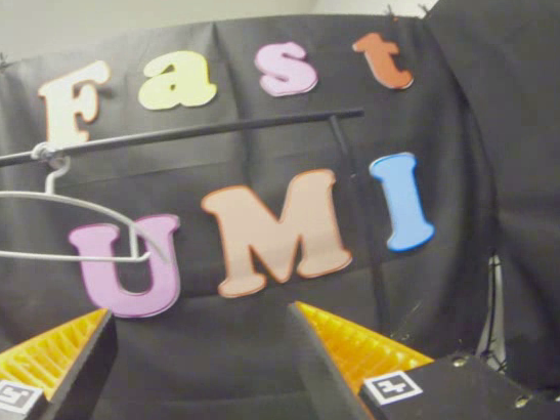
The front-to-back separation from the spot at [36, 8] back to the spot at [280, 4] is 88 centimetres.
